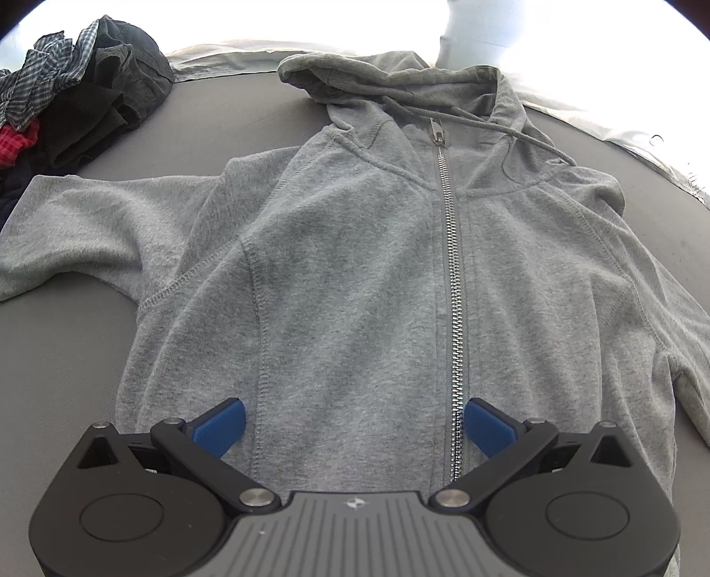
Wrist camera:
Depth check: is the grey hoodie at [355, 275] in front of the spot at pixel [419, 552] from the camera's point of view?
no

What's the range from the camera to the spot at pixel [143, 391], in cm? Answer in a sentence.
I'd say 13.9 cm.

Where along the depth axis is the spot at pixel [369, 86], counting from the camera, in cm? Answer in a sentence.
It's roughly 24.7 cm from the lens.

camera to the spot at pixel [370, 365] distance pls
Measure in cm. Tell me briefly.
Looks like 15.7 cm.

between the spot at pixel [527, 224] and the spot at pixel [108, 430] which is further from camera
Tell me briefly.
Farther: the spot at pixel [527, 224]

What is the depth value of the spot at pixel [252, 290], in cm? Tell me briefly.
16.5 cm or so.

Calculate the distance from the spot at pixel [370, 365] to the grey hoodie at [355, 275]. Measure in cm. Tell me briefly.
roughly 5.1 cm

